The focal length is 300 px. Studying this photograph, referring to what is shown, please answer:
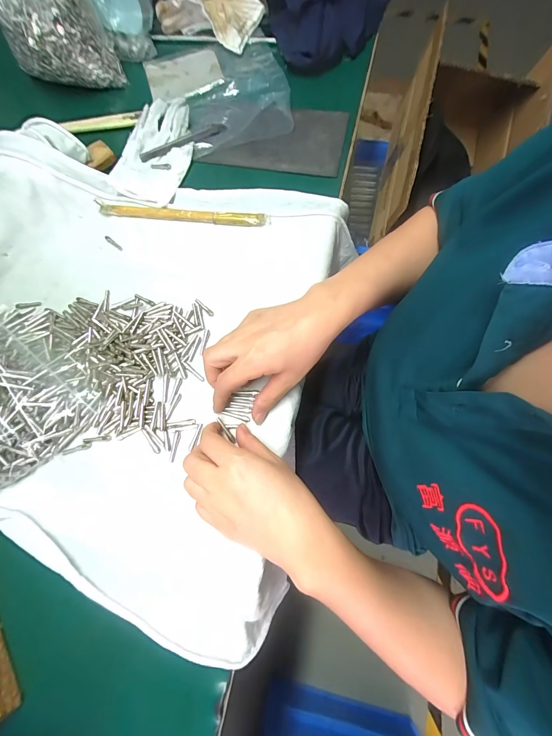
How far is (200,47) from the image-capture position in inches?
18.34

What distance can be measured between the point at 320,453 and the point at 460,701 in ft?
0.752

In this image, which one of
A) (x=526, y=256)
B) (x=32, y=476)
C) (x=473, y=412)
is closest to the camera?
(x=526, y=256)

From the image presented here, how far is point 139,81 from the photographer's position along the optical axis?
17.83 inches

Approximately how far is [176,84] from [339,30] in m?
0.262

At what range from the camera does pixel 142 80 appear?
0.454 m

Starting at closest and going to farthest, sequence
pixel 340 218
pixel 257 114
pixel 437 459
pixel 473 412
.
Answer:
pixel 473 412 → pixel 437 459 → pixel 340 218 → pixel 257 114

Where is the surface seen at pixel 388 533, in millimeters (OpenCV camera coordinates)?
(147, 215, 384)

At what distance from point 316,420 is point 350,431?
52 millimetres

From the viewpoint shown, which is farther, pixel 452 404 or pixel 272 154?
pixel 272 154

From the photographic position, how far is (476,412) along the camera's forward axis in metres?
0.190

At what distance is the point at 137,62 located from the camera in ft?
1.515

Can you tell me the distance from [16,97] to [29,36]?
0.146m

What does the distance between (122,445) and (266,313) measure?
0.198 metres

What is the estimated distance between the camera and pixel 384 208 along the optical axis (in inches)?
22.74

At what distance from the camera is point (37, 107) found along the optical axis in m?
0.481

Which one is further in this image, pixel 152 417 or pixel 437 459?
pixel 152 417

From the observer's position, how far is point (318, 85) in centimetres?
45.8

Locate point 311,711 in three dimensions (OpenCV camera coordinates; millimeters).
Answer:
(87, 858, 738)

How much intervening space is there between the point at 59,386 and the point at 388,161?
2.347ft

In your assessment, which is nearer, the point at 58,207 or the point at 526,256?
the point at 526,256

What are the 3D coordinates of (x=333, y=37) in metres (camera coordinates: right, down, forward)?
(0.088, -0.507, 0.454)

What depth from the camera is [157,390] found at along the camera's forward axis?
0.314 metres
